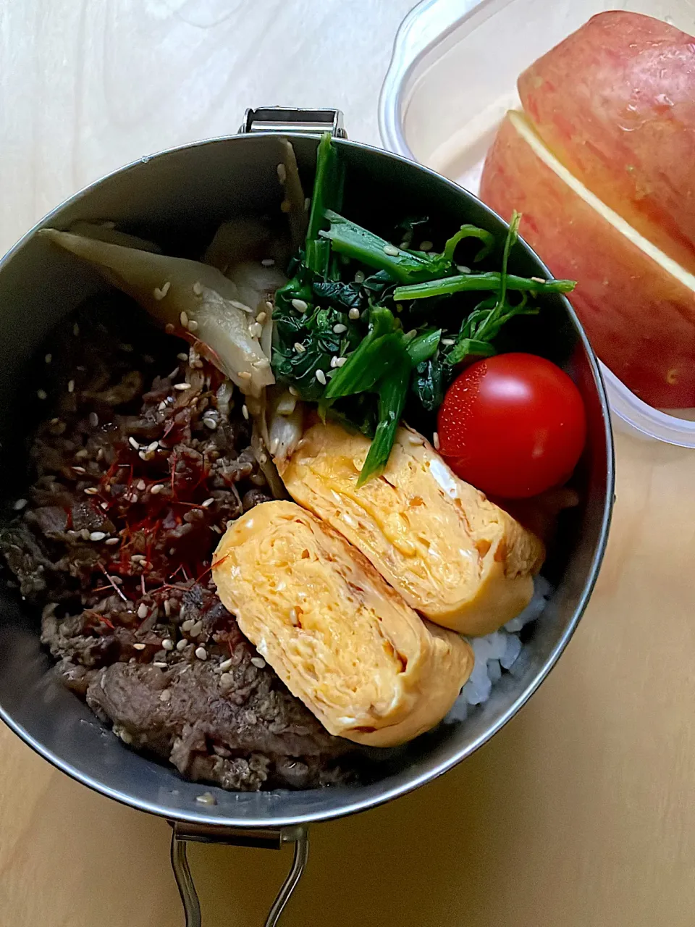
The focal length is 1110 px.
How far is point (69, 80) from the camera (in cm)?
25.5
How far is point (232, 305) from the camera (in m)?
0.229
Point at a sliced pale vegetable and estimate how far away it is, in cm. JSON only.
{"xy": [182, 303], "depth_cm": 22.8}
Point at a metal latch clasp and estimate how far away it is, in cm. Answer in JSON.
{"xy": [294, 121], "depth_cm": 21.4}
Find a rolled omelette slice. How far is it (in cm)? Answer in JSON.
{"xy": [420, 526], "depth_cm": 20.9}
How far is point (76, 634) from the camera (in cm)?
22.5
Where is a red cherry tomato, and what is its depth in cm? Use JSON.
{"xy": [512, 426], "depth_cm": 20.7}
